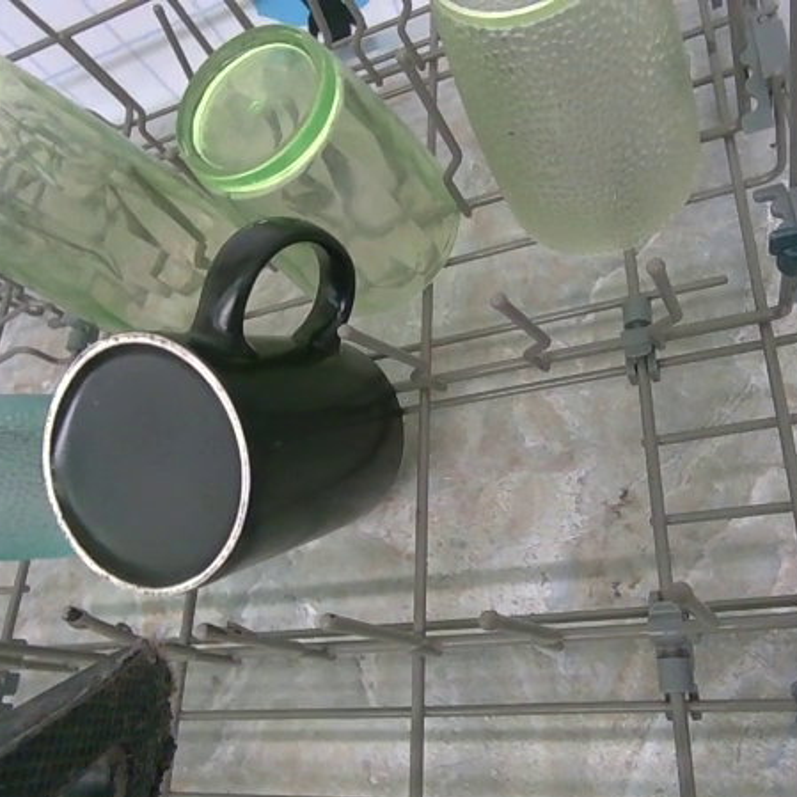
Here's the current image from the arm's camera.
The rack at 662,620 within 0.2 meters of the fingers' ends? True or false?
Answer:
true
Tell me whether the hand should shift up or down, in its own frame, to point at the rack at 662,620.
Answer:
down
